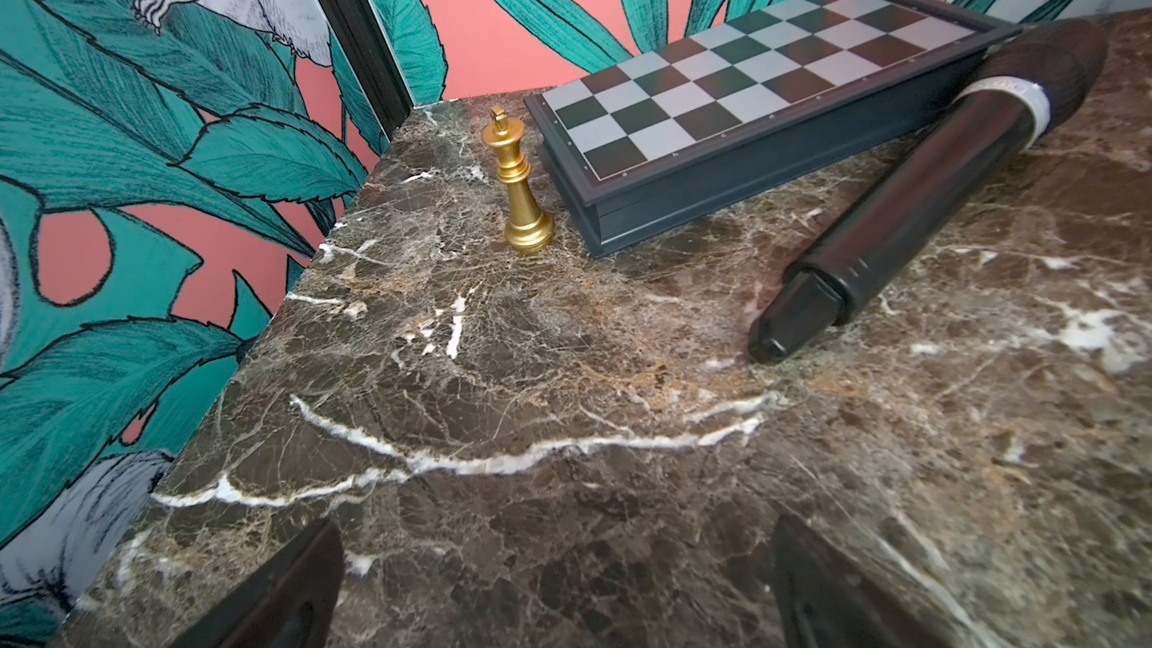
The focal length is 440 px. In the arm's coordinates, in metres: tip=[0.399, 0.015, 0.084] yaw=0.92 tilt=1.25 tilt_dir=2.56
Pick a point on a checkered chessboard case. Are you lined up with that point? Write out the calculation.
Checkered chessboard case: at (771, 95)
Spot straight below the gripper: (593, 613)
Offset right in the image ≈ 0.121 m
Offset up in the image ≈ 0.214 m
Image right, in the arm's axes = (cos(yaw), sin(yaw)) = (cos(0.92), sin(0.92)) = (0.606, 0.796)
Image up, in the arm's axes = (-sin(yaw), cos(yaw)) = (-0.796, 0.606)
Move = offset right × image right + offset up × image up = 0.121 × (0.606, 0.796) + 0.214 × (-0.796, 0.606) = (-0.097, 0.226) m
Goal = tip + move = (0.399, 0.015) + (-0.097, 0.226) = (0.302, 0.241) m
Length of the move = √((-0.097)² + 0.226²) = 0.246 m
Lined up (within 0.02 m)? 0.246 ≥ 0.02, so no
